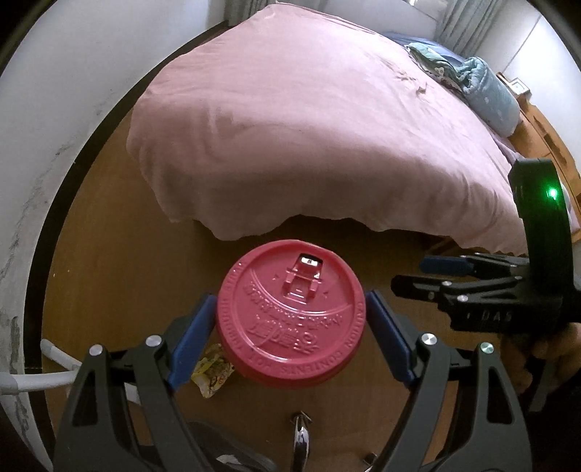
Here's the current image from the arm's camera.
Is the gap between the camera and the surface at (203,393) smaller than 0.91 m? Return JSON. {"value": true}
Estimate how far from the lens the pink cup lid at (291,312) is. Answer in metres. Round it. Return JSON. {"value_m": 0.11}
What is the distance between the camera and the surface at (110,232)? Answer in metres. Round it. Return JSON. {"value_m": 0.56}
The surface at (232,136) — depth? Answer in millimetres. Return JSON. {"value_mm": 294}
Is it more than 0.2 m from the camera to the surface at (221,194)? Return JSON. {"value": true}
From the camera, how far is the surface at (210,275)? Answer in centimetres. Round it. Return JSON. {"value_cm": 60}
